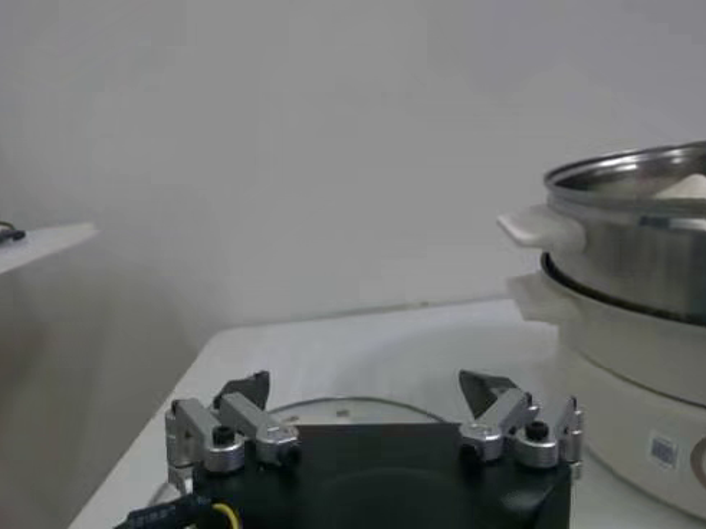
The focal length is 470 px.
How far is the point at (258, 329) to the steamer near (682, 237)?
57.7 centimetres
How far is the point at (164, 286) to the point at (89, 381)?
23.1 centimetres
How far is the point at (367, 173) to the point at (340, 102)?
10.5 centimetres
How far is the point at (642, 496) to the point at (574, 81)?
52.2 centimetres
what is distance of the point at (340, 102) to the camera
66.3 centimetres
